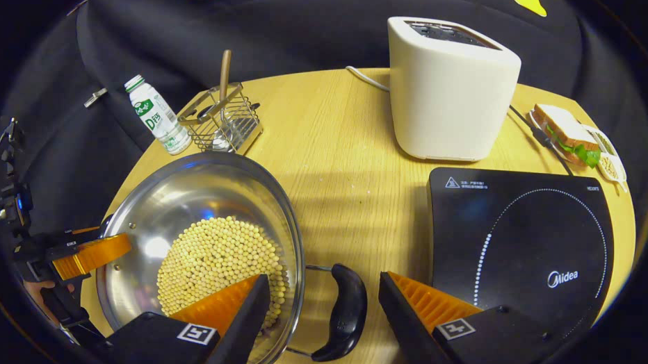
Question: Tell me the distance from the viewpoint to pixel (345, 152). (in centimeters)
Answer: I'd estimate 30.9 cm.

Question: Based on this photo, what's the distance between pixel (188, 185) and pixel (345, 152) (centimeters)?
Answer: approx 21.4 cm

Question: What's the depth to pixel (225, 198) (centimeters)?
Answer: The camera is 24.0 cm from pixel (225, 198).

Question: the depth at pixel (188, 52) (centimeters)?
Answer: I'd say 43.7 cm.

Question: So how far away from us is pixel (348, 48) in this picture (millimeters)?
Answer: Close to 556 mm.

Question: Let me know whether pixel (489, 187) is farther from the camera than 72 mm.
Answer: Yes

